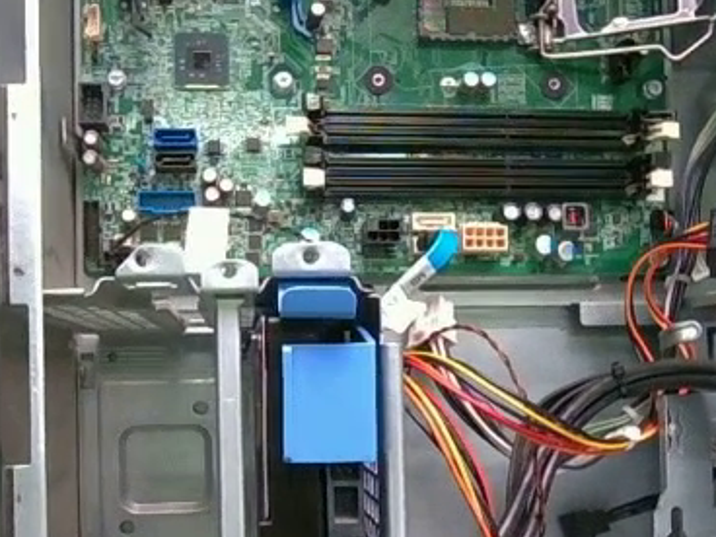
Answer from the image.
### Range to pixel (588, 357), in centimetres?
33.5 centimetres

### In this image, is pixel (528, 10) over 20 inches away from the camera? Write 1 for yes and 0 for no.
0

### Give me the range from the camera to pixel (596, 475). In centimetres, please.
33.0 centimetres

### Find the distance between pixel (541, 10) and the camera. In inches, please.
13.1 inches

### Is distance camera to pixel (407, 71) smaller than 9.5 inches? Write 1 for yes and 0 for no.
0

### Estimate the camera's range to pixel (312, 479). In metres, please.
0.166 metres

